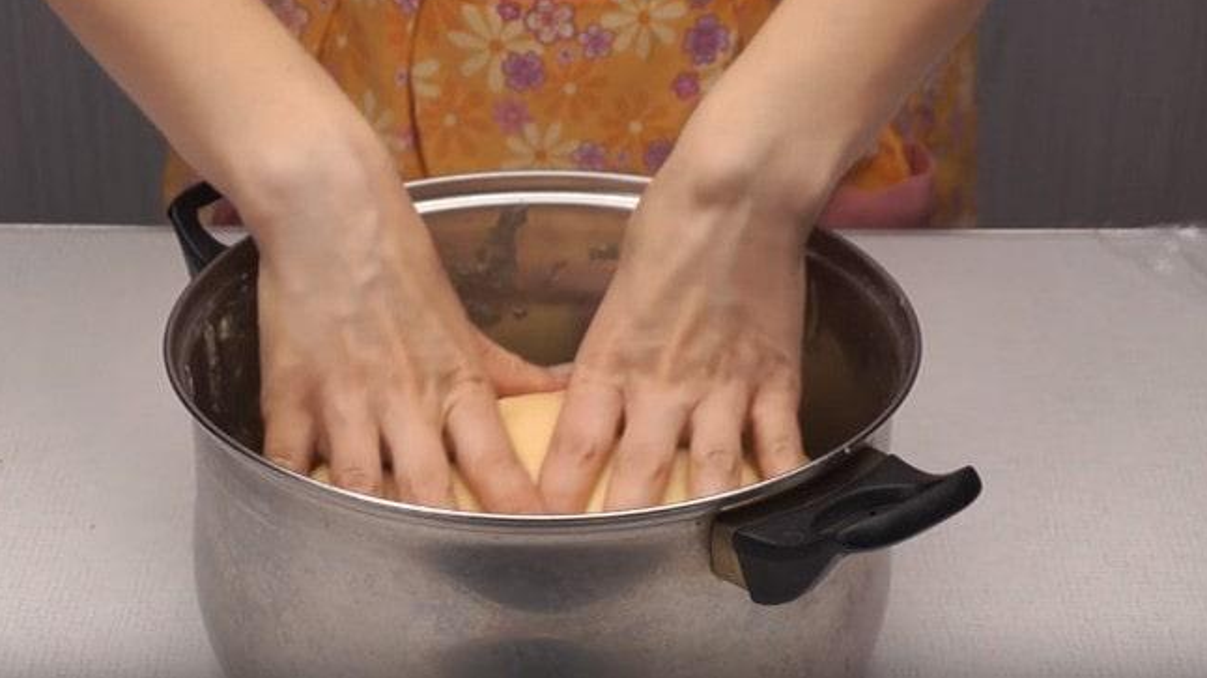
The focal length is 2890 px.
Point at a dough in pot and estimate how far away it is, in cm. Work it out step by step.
Position in the image: (535, 449)
Opposite edges: (318, 467), (752, 464)
Span in pixels = sqrt((752 - 318)^2 + (467 - 464)^2) = 434 px
Real span ≈ 15.2 cm
Distance from the camera = focal length * real span / span in pixels = 2890 * 15.2 / 434 = 101.2 cm
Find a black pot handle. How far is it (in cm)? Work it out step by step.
Position in the image: (832, 523)
Opposite edges: (714, 566), (976, 473)
Span in pixels = sqrt((976 - 714)^2 + (566 - 473)^2) = 278 px
Real span ≈ 8.0 cm
Distance from the camera = focal length * real span / span in pixels = 2890 * 8.0 / 278 = 83.2 cm
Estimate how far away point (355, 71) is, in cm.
130.7
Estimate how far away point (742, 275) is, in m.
1.007
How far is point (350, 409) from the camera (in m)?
0.981
